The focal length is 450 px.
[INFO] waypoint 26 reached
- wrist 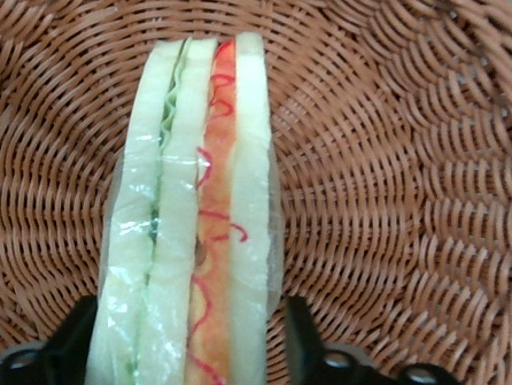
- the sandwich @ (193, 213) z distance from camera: 13.5 centimetres
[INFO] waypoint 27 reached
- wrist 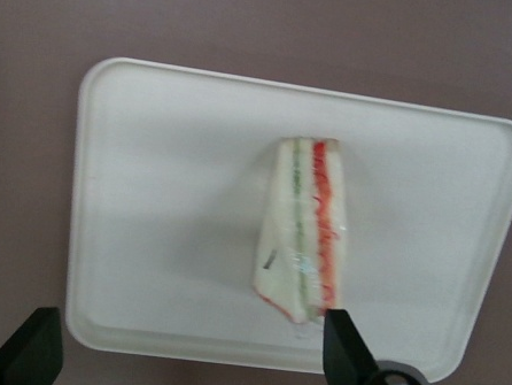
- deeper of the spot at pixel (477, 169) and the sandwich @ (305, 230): the spot at pixel (477, 169)
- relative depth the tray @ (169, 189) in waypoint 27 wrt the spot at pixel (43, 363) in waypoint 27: 24.5 centimetres
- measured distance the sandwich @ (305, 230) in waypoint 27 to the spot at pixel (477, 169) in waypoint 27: 18.3 centimetres
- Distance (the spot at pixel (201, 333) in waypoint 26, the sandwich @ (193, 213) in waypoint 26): 3.5 centimetres
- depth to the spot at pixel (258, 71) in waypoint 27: 35.5 centimetres
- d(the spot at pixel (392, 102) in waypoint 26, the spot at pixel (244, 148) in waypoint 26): 9.3 centimetres
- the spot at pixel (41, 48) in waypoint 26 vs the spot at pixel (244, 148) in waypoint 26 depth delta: 5.0 centimetres
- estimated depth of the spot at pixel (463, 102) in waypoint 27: 37.8 centimetres
